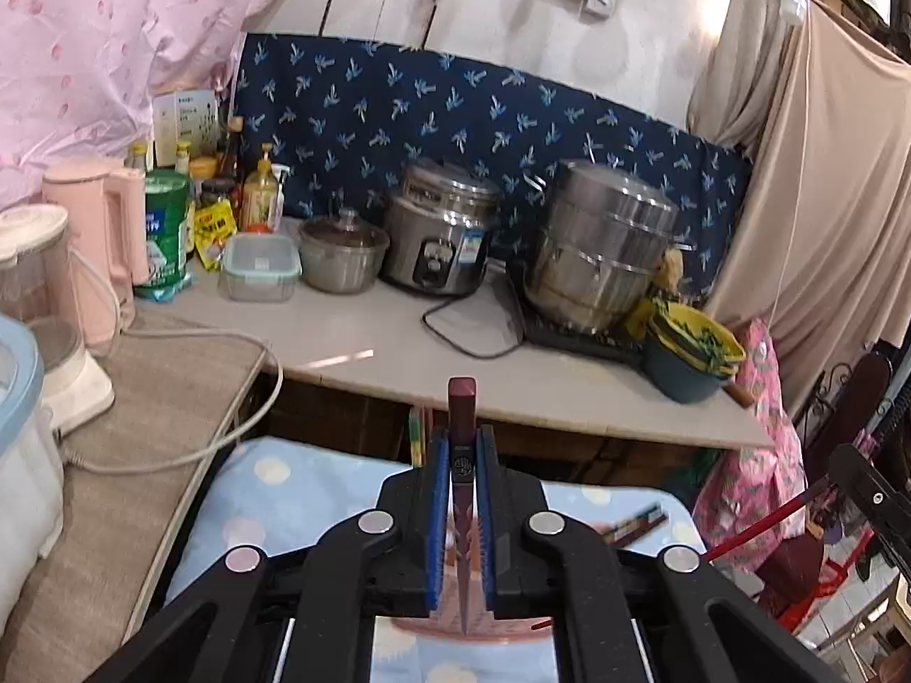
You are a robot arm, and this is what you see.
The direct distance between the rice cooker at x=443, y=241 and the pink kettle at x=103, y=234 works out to 0.617 metres.
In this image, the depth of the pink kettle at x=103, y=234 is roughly 0.413 metres.
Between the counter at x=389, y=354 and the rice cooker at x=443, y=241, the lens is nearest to the counter.
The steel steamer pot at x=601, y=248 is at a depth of 0.786 metres.
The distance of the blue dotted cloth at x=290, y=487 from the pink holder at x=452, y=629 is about 0.256 metres.
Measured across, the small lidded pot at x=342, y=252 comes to 0.171 metres.
